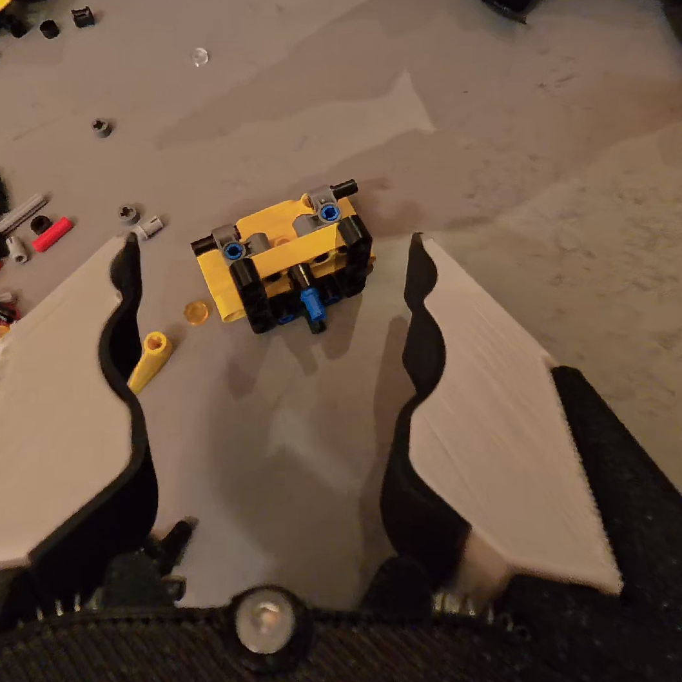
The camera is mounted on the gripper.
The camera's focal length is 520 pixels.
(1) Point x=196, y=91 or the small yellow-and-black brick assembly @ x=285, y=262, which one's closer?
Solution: The small yellow-and-black brick assembly @ x=285, y=262.
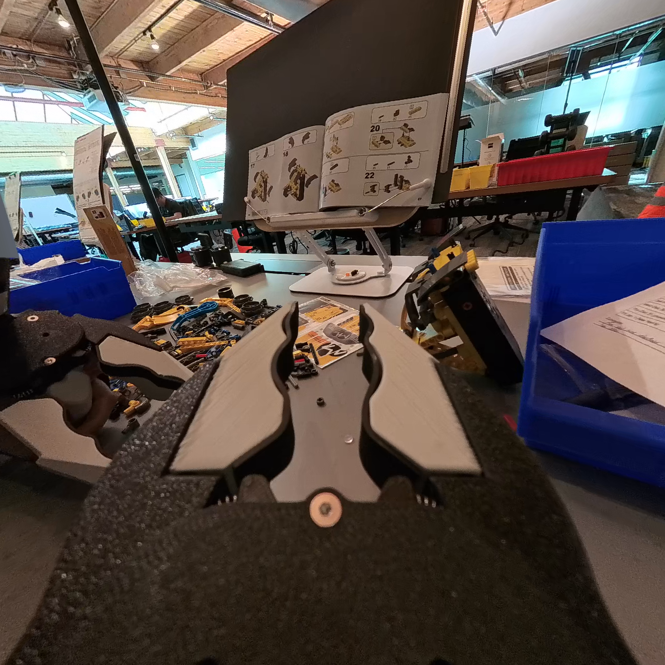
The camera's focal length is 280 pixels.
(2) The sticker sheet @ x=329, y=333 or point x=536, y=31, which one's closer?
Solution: The sticker sheet @ x=329, y=333.
